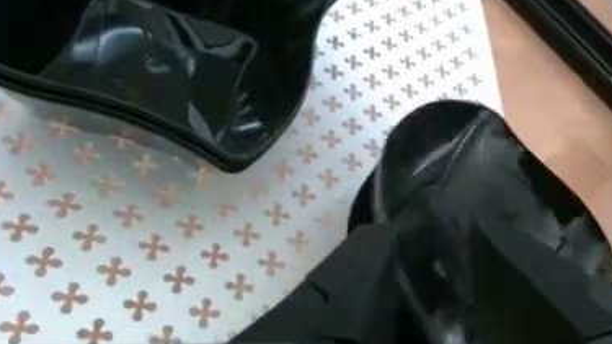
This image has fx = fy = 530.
the point at (589, 41) distance from lens:
49.1 centimetres.
the larger wavy-rimmed plate seen at (113, 10) distance from lens:
17.7 centimetres.
depth of the point at (319, 313):
6.7 centimetres.
the point at (25, 175) z distance from camera:
15.0 centimetres.
